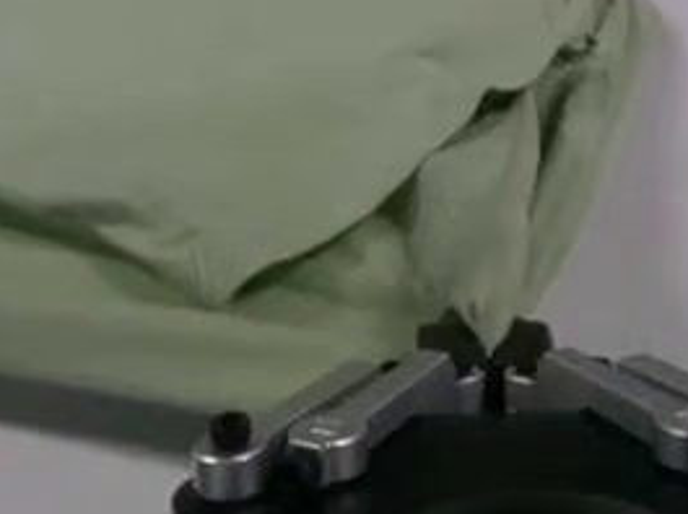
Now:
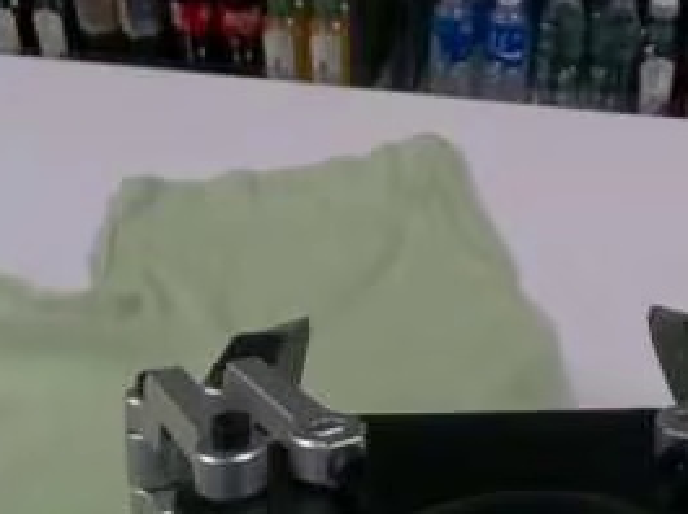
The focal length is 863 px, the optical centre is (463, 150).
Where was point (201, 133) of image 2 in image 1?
out of view
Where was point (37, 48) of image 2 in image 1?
out of view
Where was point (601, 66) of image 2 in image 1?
out of view
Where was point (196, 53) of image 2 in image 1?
out of view
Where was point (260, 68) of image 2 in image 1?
out of view
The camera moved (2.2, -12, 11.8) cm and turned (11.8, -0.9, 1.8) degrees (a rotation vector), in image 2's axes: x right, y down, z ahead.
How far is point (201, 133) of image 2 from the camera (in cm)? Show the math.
Same point in image 1: out of view, so can't triangulate
Estimated depth ≈ 43.7 cm
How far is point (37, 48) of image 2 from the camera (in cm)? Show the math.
Same point in image 1: out of view, so can't triangulate
Estimated depth ≈ 134.7 cm
